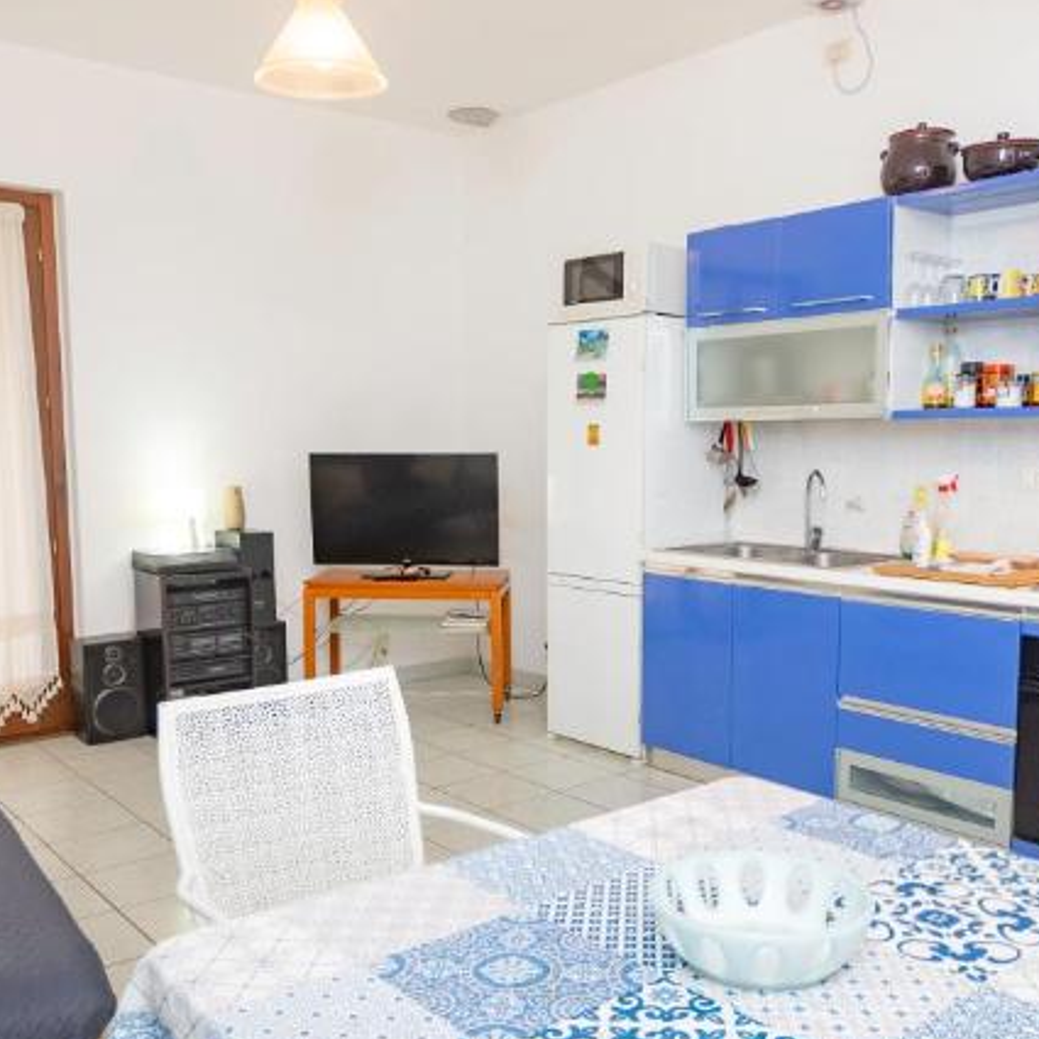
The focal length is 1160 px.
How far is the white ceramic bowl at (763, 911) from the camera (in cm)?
131.8
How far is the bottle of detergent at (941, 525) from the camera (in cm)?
400.6
